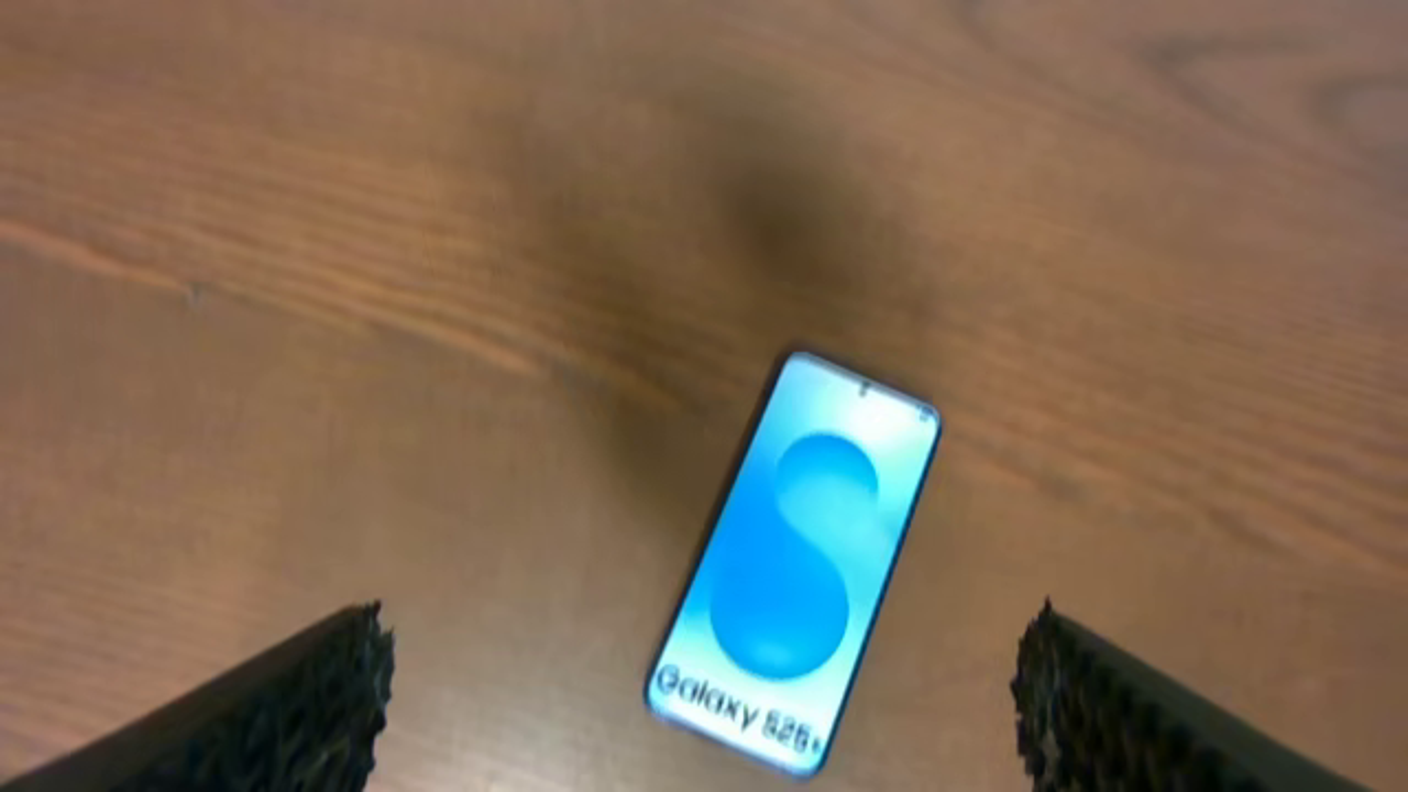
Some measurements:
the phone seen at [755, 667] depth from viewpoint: 27.5 cm
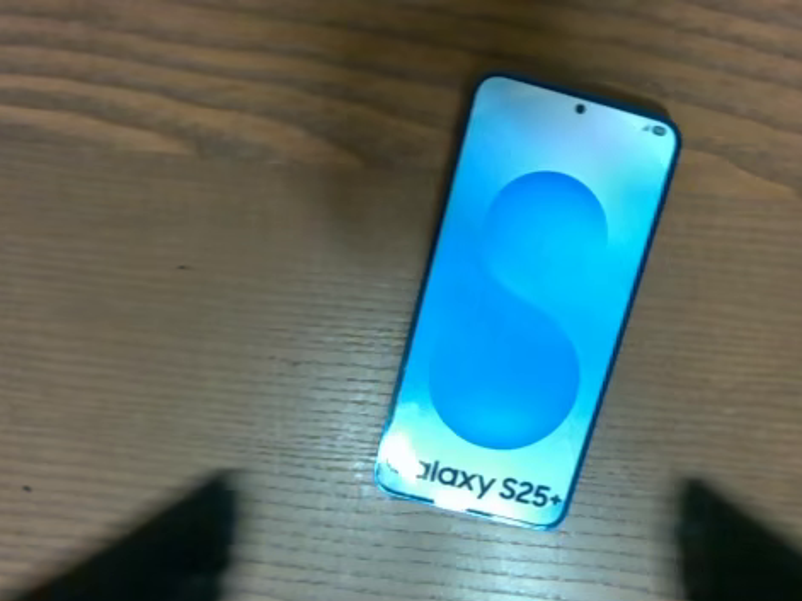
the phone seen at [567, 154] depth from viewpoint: 18.8 cm
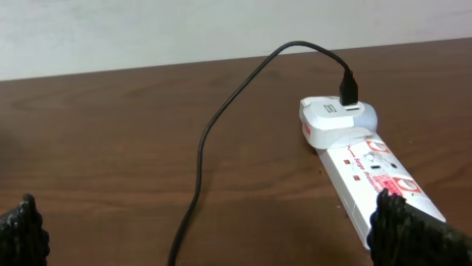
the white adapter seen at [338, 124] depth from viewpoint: 32.8 cm
